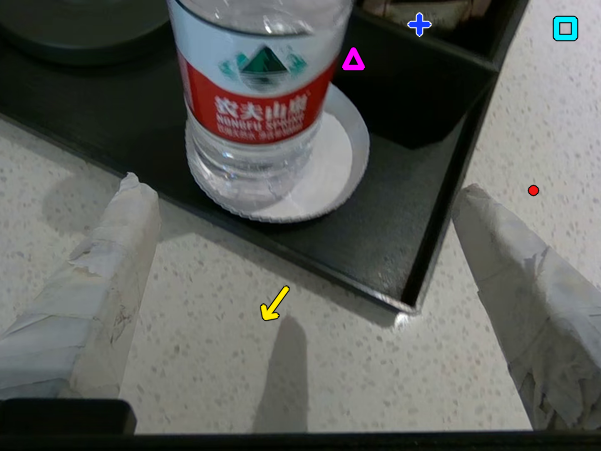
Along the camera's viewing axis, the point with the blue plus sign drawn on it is 22.1cm out.
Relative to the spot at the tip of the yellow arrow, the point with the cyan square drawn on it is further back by 10.5cm.
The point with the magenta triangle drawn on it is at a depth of 21.3cm.
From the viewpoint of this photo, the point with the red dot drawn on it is 23.7cm away.
